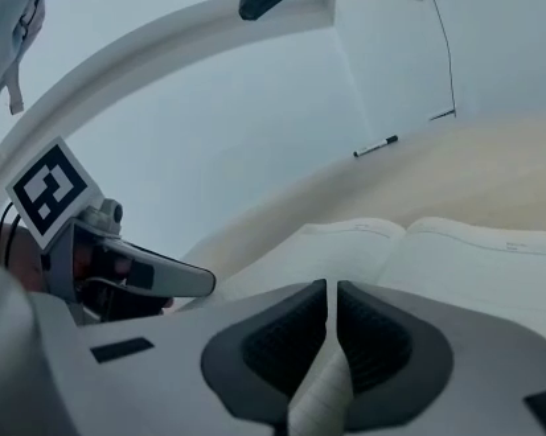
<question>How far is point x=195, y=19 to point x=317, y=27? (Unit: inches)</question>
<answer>about 22.8 in</answer>
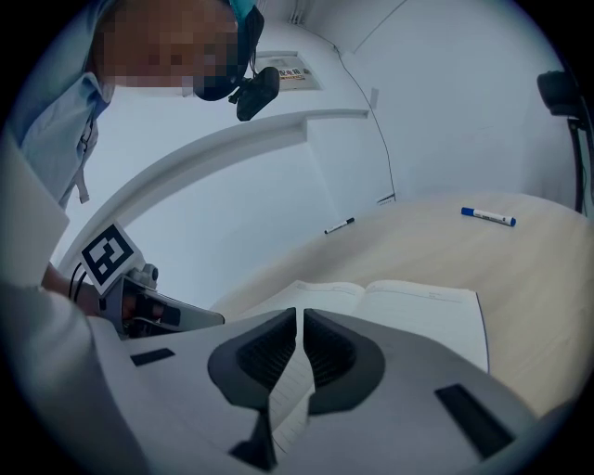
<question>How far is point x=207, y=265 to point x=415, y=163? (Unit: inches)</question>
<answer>about 68.8 in</answer>
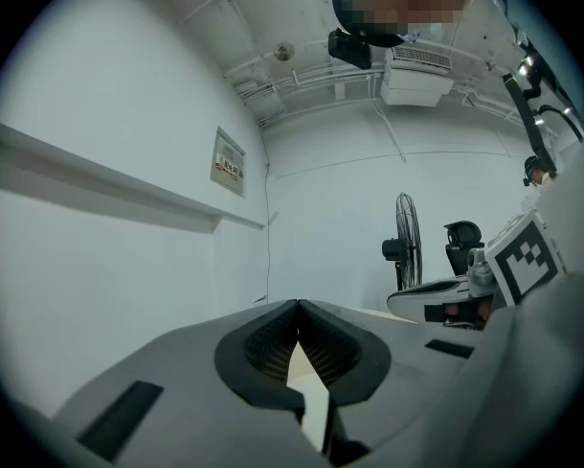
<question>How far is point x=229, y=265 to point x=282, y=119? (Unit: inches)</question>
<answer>about 93.3 in</answer>
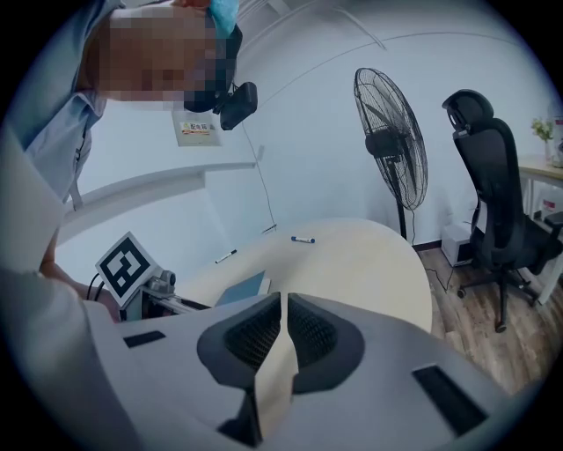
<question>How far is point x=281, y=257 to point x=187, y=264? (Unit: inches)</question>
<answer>about 35.5 in</answer>
